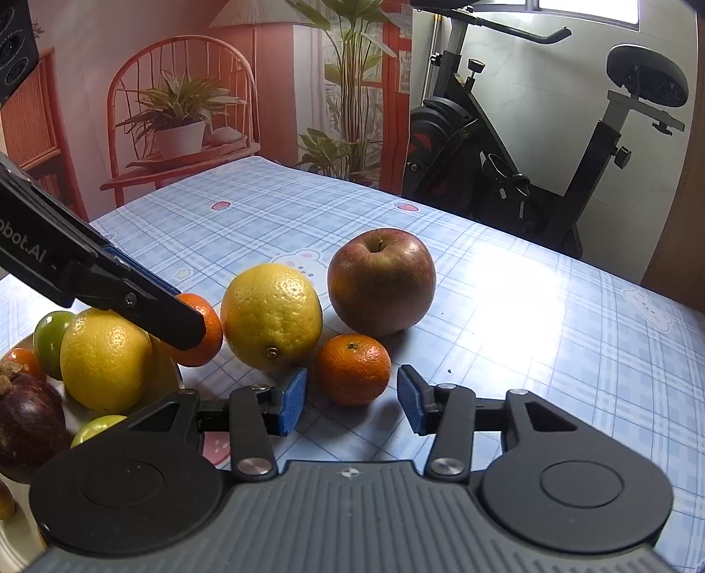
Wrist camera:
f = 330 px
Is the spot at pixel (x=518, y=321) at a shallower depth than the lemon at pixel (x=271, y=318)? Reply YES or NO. NO
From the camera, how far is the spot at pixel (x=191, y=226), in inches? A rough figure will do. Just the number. 13
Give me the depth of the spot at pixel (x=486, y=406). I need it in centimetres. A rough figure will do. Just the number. 9
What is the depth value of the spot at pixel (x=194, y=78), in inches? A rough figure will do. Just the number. 25
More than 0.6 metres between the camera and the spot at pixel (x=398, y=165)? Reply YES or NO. YES
